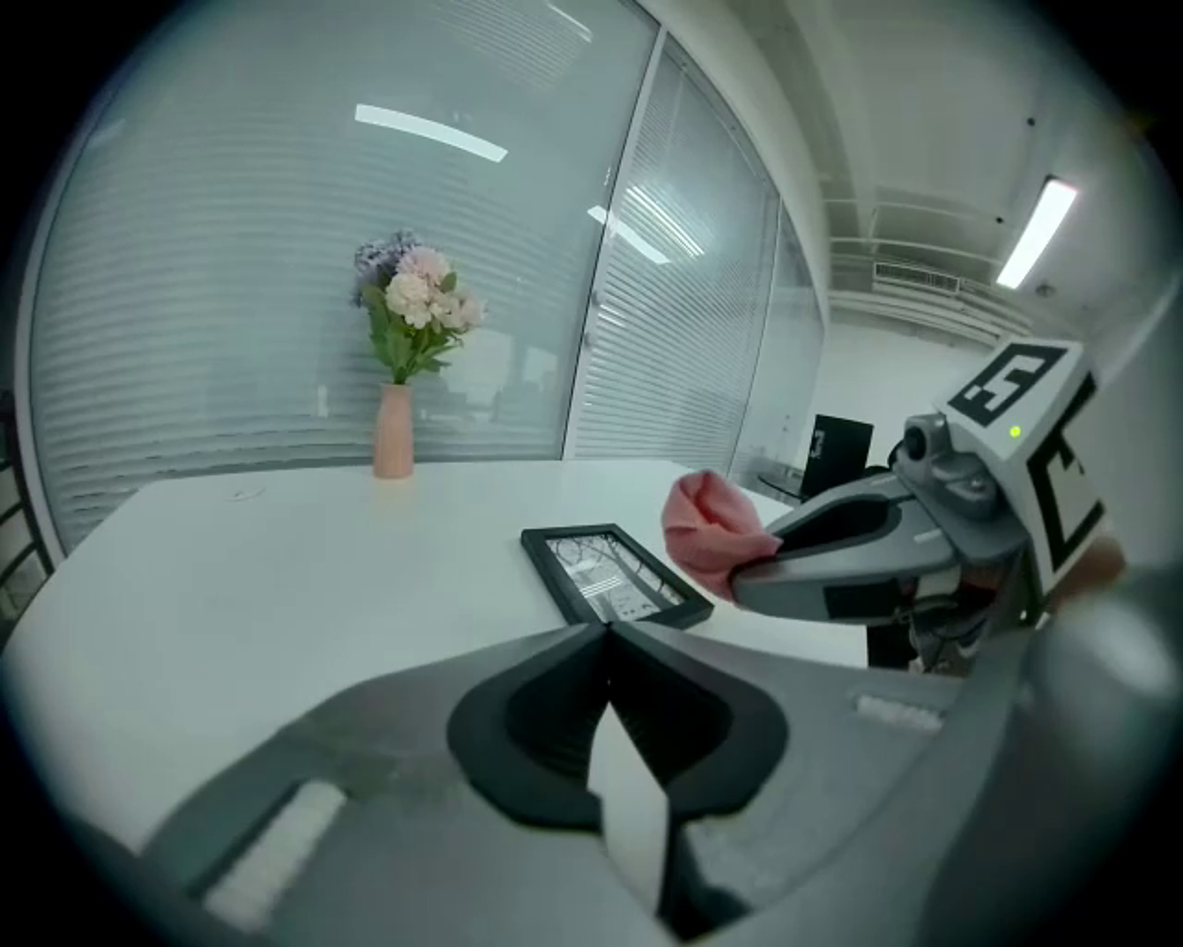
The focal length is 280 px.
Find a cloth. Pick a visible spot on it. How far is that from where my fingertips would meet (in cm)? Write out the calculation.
Where the fingertips would meet: at (615, 604), depth ≈ 11.0 cm
Cloth: at (707, 528), depth ≈ 13.0 cm
Forward = object depth − fingertip depth = 13.0 − 11.0 = 2.0 cm
Right of the fingertips ≈ 4.6 cm
Down from the fingertips ≈ -2.8 cm
Total distance = √(forward² + right² + down²) = √(2.0² + 4.6² + (-2.8)²) = 5.7 cm
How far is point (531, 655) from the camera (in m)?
0.075
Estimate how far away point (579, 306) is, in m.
0.546
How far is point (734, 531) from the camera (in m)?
0.127
